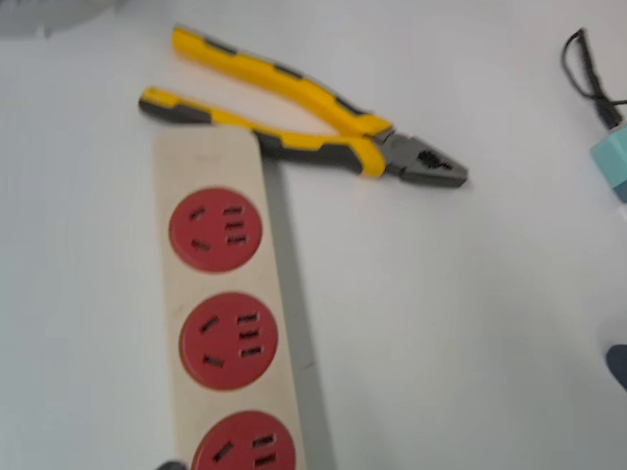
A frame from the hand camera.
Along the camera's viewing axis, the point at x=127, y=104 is 11 in out.
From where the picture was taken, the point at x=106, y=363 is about 9 in away.
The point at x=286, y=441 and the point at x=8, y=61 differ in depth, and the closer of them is the point at x=286, y=441.
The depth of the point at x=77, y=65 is 11 in.
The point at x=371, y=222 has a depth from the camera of 11 in.
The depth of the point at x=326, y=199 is 11 in.
